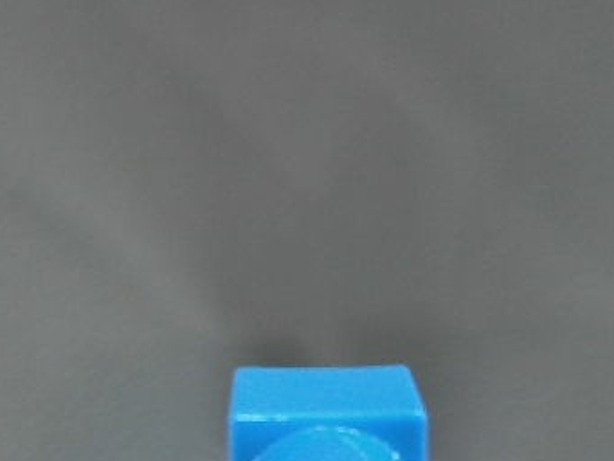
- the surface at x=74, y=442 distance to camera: 18 cm
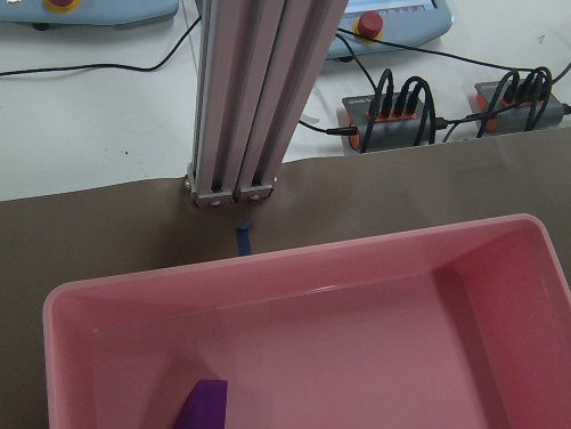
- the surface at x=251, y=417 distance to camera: 38 cm
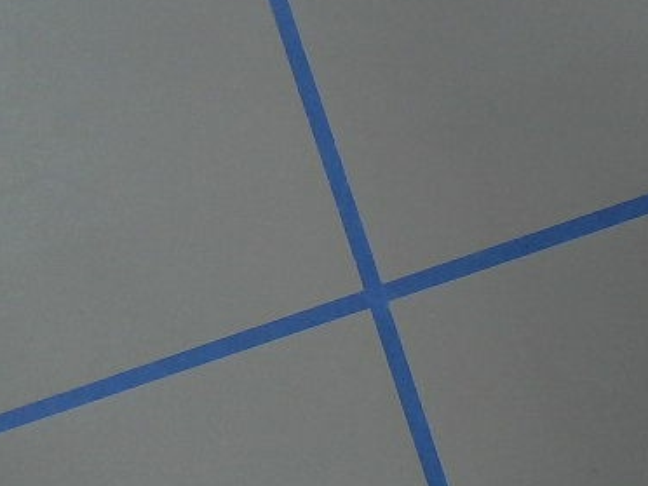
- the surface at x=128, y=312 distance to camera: 45 cm
